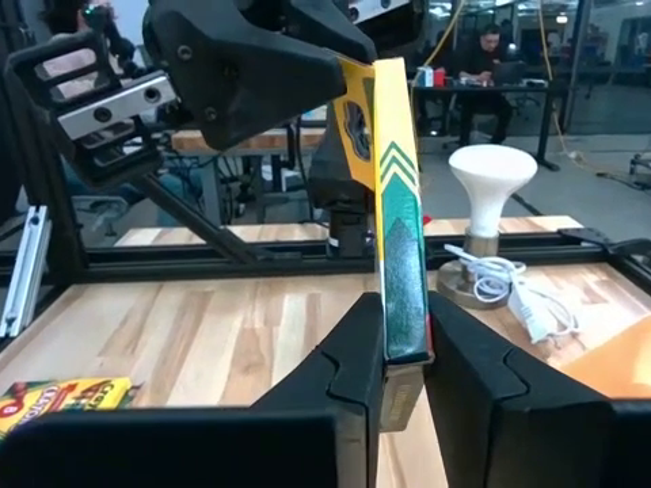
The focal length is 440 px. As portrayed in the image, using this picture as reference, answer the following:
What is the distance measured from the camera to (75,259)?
1.899 feet

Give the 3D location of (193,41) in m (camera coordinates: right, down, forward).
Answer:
(-0.049, -0.076, 0.169)

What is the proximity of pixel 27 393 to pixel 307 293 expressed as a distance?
283 millimetres

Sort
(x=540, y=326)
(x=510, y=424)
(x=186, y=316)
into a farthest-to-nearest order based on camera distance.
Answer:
1. (x=186, y=316)
2. (x=540, y=326)
3. (x=510, y=424)

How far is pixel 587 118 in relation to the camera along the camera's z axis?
431.5 centimetres

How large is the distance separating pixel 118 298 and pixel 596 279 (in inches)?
23.62

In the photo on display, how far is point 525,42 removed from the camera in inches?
157.20

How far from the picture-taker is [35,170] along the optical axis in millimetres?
528

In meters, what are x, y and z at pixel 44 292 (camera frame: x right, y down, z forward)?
(-0.343, 0.059, 0.573)

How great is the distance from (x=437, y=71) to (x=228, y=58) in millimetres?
3789

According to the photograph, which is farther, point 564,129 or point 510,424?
point 564,129

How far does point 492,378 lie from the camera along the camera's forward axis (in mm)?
65

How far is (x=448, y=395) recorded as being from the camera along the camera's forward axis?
0.279ft

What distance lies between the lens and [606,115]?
4245 millimetres

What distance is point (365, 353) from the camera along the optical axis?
7.4 centimetres

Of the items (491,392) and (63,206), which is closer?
(491,392)

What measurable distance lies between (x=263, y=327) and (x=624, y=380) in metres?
0.349

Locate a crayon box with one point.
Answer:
(393,258)
